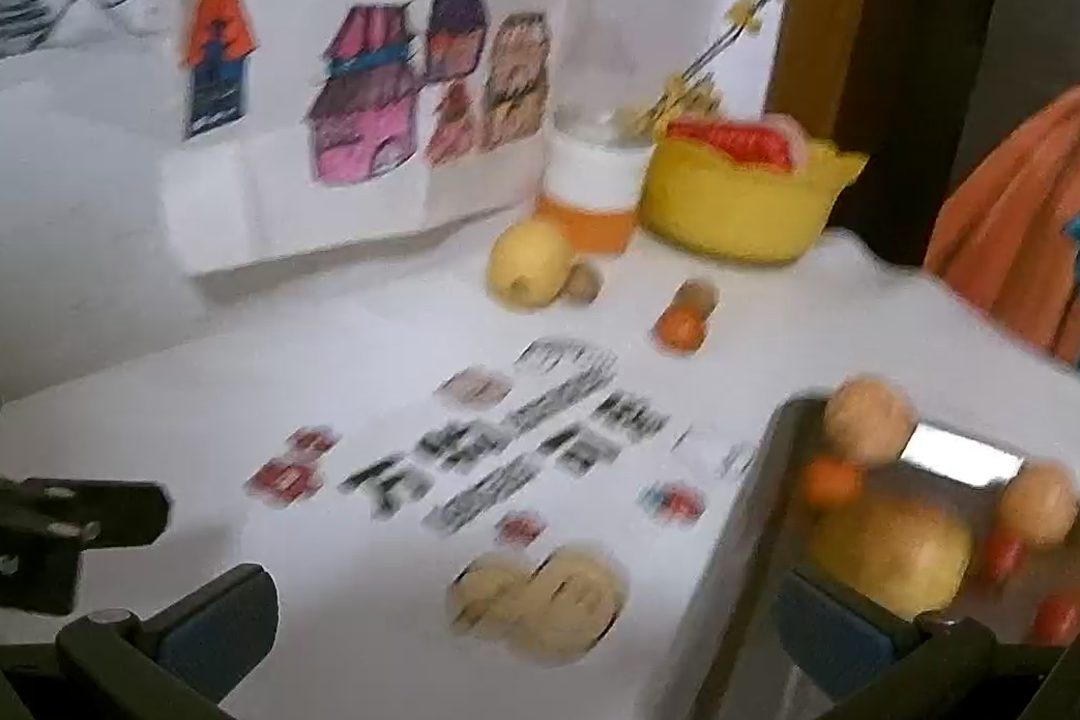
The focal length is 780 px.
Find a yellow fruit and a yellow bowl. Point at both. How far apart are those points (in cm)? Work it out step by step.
Yellow fruit: pixel (531, 262), depth: about 49.1 cm
Yellow bowl: pixel (704, 201), depth: about 59.7 cm
Gap in the image plane: about 15.5 cm
Depth gap = 59.7 - 49.1 = 10.6 cm
Distance = sqrt(gap in the image plane^2 + depth gap^2) = sqrt(15.5^2 + 10.6^2) = 18.8 cm
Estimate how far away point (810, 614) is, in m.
0.111
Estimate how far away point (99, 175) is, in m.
0.339
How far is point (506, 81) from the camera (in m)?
0.527
